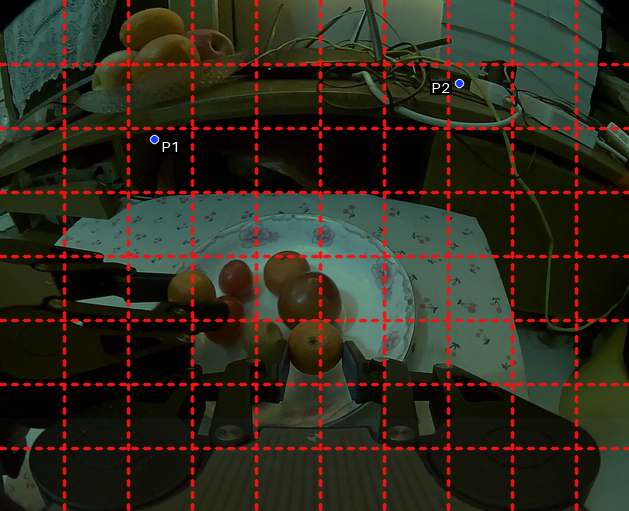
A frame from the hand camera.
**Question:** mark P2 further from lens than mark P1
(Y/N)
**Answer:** Y.

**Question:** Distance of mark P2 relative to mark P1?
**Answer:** 56.4 cm.

